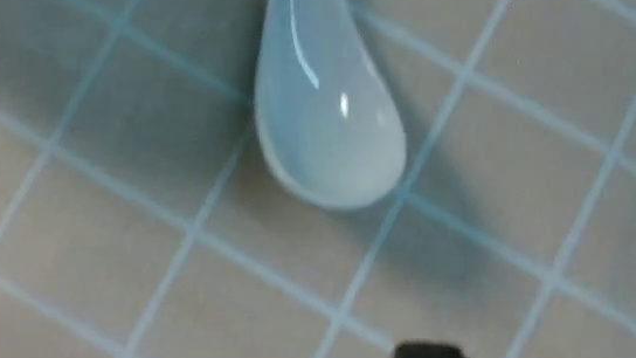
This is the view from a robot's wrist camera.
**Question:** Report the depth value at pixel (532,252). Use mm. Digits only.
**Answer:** 315

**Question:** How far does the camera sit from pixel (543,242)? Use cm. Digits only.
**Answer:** 31.6

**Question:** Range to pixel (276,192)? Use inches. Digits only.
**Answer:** 12.1

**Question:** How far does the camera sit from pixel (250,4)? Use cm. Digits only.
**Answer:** 31.1

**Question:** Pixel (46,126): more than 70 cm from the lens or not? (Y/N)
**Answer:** N.

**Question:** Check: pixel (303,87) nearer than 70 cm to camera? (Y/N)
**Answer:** Y.

